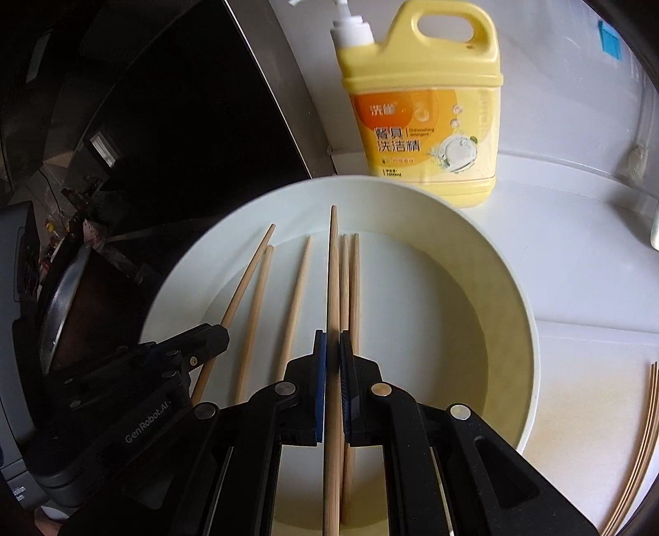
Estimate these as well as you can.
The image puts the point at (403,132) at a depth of 18.4 cm.
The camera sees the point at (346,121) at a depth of 27.2 cm.
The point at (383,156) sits 21.2 cm from the camera.
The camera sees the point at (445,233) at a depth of 17.0 cm.
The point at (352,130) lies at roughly 28.2 cm from the camera.
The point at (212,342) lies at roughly 14.1 cm from the camera.
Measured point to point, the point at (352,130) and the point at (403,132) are 12.4 cm apart.
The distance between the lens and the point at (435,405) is 14.2 cm.
